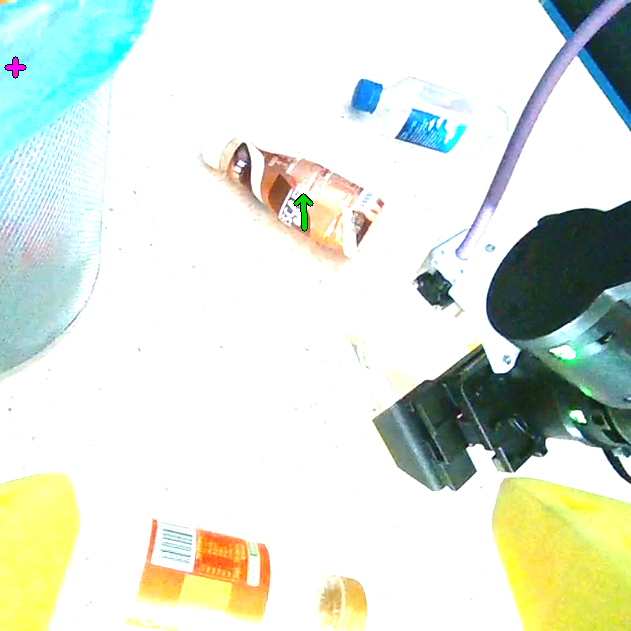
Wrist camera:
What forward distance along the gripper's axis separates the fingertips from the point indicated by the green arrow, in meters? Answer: Roughly 0.358 metres ahead of the tips.
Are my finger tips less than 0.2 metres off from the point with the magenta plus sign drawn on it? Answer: Yes
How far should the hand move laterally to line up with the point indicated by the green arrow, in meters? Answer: I'd say 0.015 metres right.
